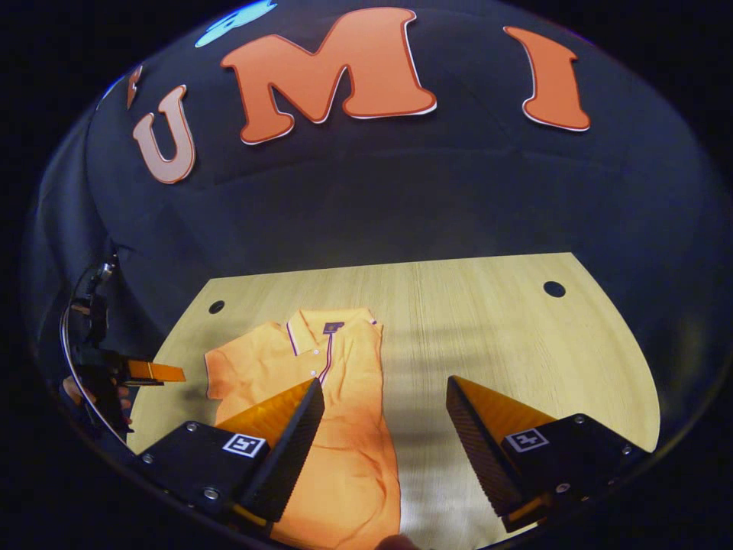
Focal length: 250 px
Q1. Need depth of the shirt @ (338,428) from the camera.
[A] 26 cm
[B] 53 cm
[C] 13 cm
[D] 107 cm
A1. [A] 26 cm

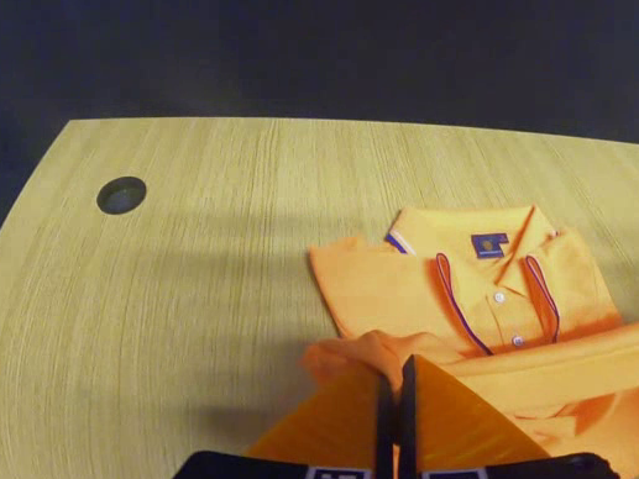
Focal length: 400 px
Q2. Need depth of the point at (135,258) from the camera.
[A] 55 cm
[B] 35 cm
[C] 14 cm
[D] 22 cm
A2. [B] 35 cm

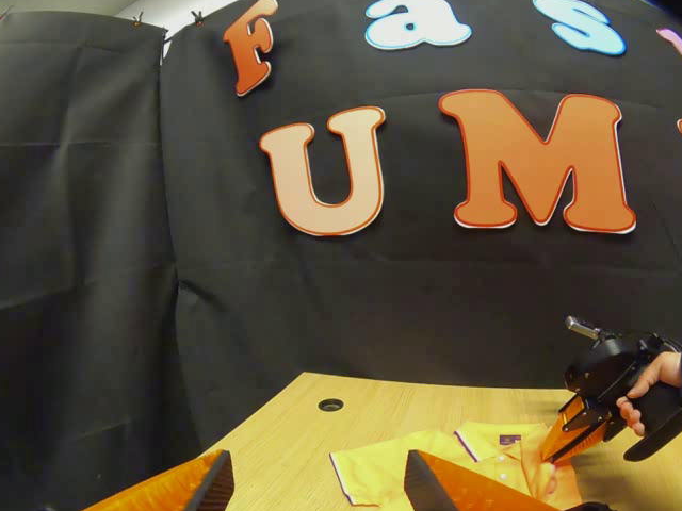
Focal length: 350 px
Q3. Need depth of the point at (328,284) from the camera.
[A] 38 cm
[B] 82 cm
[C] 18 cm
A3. [B] 82 cm

